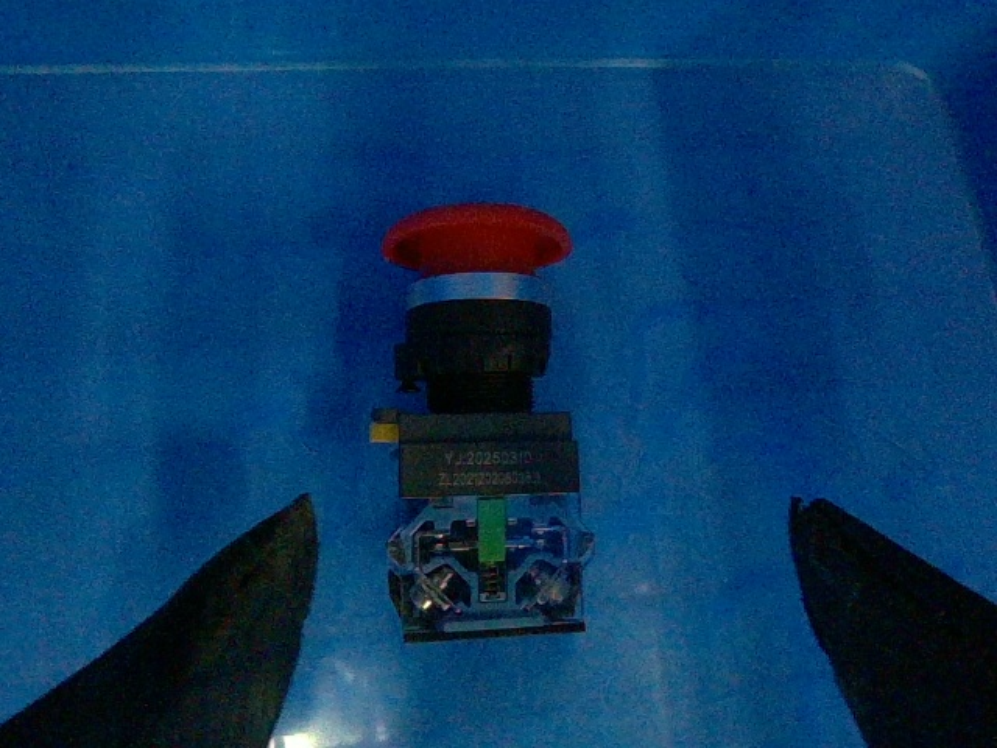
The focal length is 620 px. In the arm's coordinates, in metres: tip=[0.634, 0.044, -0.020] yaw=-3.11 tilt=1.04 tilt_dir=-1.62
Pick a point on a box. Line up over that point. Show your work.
Box: pixel (187, 234)
Spot straight below the gripper: (525, 549)
Offset right in the image: about -0.082 m
Offset up in the image: about 0.076 m
Image right, in the arm's axes = (cos(yaw), sin(yaw)) = (cos(-3.11), sin(-3.11)) = (-1.000, -0.032)
Image up, in the arm's axes = (-sin(yaw), cos(yaw)) = (0.032, -1.000)
Move = offset right * image right + offset up * image up = -0.082 * (-1.000, -0.032) + 0.076 * (0.032, -1.000) = (0.084, -0.073) m
Target = tip + move = (0.634, 0.044) + (0.084, -0.073) = (0.718, -0.029) m
Length of the move = sqrt(0.084^2 + (-0.073)^2) = 0.111 m
Lined up to begin with (within 0.02 m)? 0.111 >= 0.02, so no
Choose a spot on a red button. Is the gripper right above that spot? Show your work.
Red button: pixel (480, 421)
Spot straight below the gripper: (525, 549)
Offset right in the image: about -0.010 m
Offset up in the image: about 0.022 m
Image right, in the arm's axes = (cos(yaw), sin(yaw)) = (cos(-3.11), sin(-3.11)) = (-1.000, -0.032)
Image up, in the arm's axes = (-sin(yaw), cos(yaw)) = (0.032, -1.000)
Move = offset right * image right + offset up * image up = -0.010 * (-1.000, -0.032) + 0.022 * (0.032, -1.000) = (0.011, -0.022) m
Target = tip + move = (0.634, 0.044) + (0.011, -0.022) = (0.645, 0.022) m
Length of the move = sqrt(0.011^2 + (-0.022)^2) = 0.025 m
Lined up (within 0.02 m)? 0.025 >= 0.02, so no
